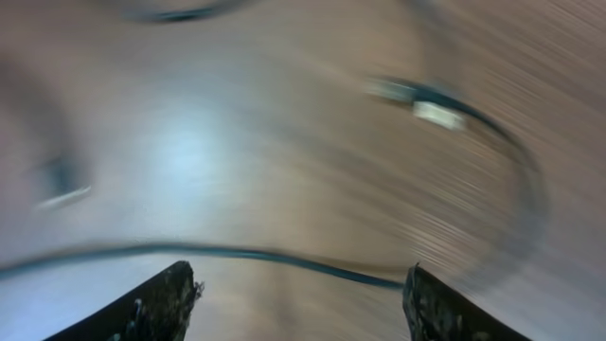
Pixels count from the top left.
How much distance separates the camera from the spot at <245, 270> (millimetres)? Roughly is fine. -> roughly 210 mm
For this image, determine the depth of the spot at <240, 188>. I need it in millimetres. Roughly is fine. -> roughly 215 mm
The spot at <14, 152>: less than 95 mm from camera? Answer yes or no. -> no
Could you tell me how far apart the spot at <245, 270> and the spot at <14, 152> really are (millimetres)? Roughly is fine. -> roughly 171 mm
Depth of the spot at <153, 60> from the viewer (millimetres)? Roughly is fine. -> roughly 218 mm
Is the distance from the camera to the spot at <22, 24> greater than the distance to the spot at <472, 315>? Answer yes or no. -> yes
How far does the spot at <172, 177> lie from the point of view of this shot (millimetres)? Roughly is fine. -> roughly 211 mm
